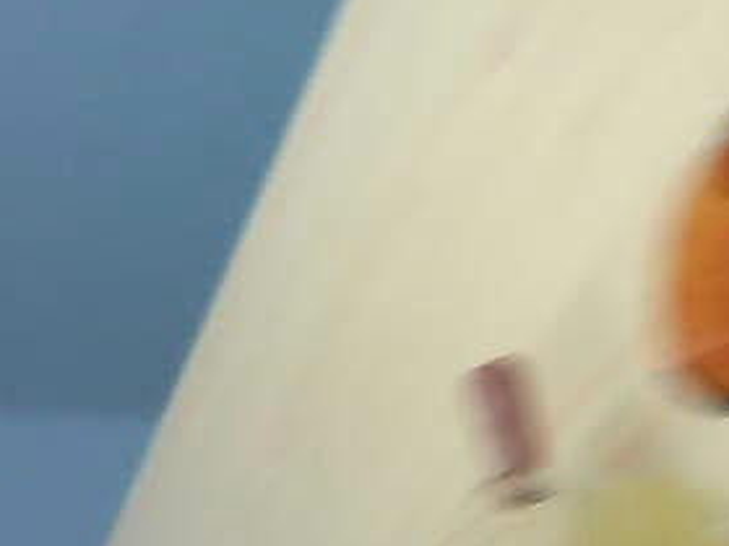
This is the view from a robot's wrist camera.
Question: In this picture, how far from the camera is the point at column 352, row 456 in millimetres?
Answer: About 589mm.

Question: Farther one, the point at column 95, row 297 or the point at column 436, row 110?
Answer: The point at column 95, row 297.

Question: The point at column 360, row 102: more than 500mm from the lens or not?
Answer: Yes.

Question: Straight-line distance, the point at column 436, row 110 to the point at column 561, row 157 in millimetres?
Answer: About 128mm.

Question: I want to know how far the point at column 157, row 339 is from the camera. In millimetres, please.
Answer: About 2658mm.

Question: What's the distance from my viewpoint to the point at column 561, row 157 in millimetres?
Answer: About 432mm.

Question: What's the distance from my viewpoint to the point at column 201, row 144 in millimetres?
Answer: About 2187mm.

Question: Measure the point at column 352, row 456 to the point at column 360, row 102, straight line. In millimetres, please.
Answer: About 193mm.

